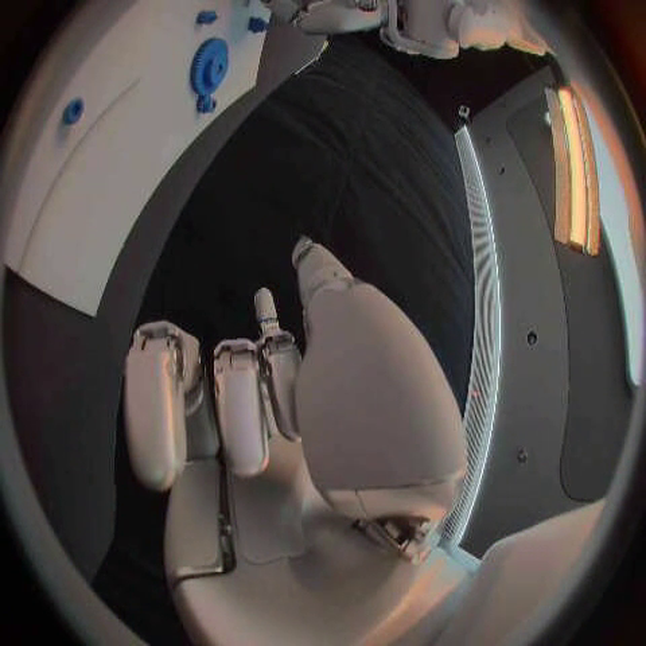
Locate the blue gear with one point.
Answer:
[209, 65]

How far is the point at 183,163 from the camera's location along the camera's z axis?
0.18 metres
